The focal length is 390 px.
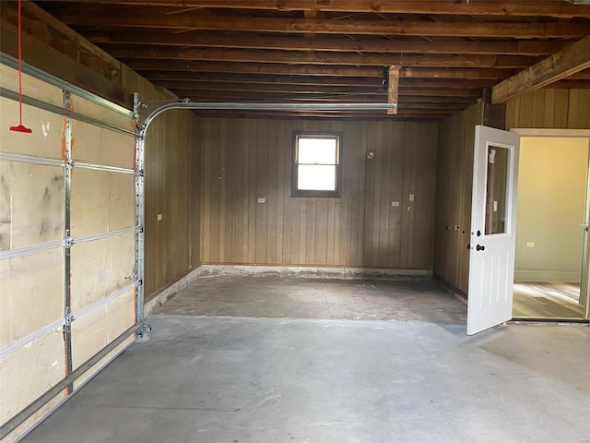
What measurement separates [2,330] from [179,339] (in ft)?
5.92

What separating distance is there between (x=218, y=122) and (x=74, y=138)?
166 inches

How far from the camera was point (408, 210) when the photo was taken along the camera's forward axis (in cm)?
659

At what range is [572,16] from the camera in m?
2.62

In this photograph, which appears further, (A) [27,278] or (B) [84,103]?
(B) [84,103]

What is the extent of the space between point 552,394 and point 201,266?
17.1ft

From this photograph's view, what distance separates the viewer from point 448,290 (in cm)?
573

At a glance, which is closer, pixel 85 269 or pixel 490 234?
pixel 85 269

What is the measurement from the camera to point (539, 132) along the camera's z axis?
4.33m

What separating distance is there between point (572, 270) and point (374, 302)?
143 inches

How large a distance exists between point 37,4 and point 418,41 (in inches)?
114

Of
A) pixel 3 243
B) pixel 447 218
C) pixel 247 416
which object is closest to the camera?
pixel 3 243

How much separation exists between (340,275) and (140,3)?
504 centimetres

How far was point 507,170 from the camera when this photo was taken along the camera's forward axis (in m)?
4.16

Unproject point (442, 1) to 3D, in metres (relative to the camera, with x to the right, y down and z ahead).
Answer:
(1.00, -1.50, 2.66)

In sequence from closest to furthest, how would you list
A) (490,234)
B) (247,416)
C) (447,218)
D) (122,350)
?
(247,416) < (122,350) < (490,234) < (447,218)

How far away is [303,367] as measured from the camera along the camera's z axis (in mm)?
3078

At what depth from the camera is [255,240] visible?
6727 millimetres

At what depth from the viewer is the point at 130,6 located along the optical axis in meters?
2.89

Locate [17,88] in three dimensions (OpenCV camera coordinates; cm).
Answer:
(-144, -69, 203)

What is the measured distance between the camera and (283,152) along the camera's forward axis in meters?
6.62

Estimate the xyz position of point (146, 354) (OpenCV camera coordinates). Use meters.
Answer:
(-1.25, 1.12, 3.28)

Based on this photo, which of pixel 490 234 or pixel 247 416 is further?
pixel 490 234
